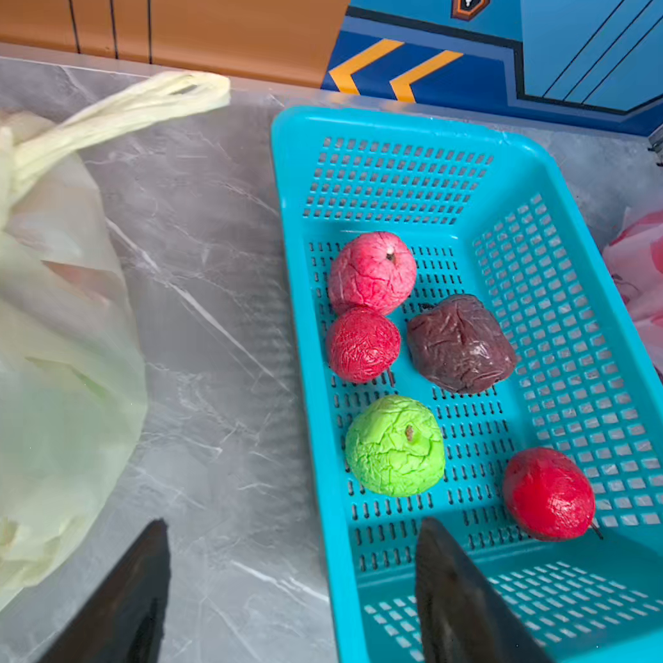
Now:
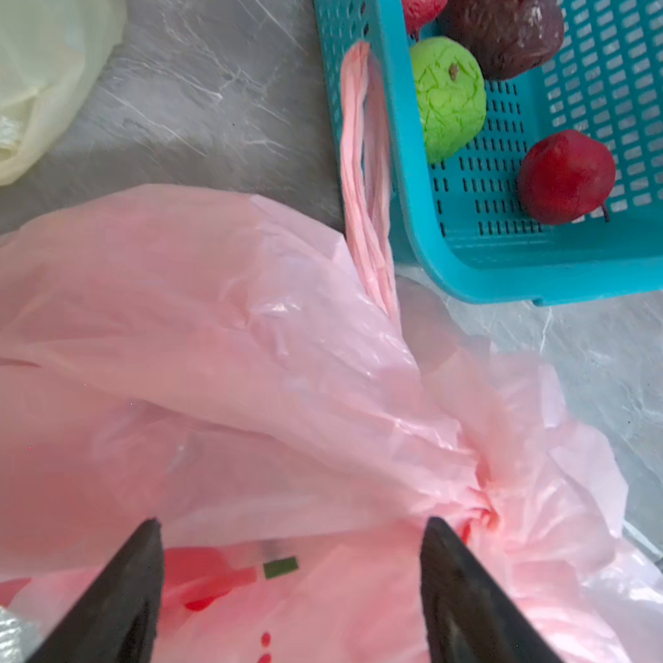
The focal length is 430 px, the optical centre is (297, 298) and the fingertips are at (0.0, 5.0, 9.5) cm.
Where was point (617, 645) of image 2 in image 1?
out of view
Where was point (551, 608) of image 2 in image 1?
out of view
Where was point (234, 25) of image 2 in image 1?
[235, 385]
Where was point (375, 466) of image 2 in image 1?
out of view
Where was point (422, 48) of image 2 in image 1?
[379, 415]
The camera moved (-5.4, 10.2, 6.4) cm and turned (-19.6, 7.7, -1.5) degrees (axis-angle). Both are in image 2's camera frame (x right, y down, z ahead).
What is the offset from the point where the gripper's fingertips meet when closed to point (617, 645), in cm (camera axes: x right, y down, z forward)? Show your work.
In image 1: out of view, so can't triangulate
Depth by eye ≈ 11.1 cm
Right of the camera ≈ 8.3 cm
Down from the camera ≈ 8.4 cm
From the fingertips = (right, down, depth) - fingertips = (8.3, 8.4, 11.1) - (0.0, 5.0, 9.5) = (8.3, 3.4, 1.6) cm
Between the fingers? no
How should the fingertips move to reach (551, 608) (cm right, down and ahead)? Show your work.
In image 1: out of view, so can't triangulate
Depth by eye ≈ 11.3 cm
Right of the camera ≈ 6.7 cm
Down from the camera ≈ 7.6 cm
From the fingertips = (right, down, depth) - fingertips = (6.7, 7.6, 11.3) - (0.0, 5.0, 9.5) = (6.7, 2.6, 1.8) cm
Between the fingers? no
